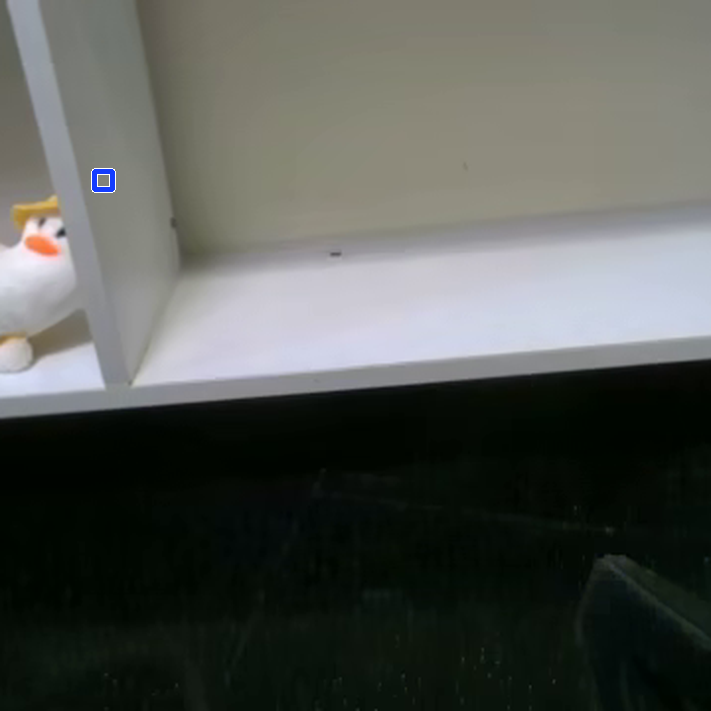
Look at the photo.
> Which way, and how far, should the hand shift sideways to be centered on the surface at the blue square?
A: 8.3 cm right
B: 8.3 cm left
B
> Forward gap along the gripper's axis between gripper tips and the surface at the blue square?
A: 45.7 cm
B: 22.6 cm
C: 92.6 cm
B
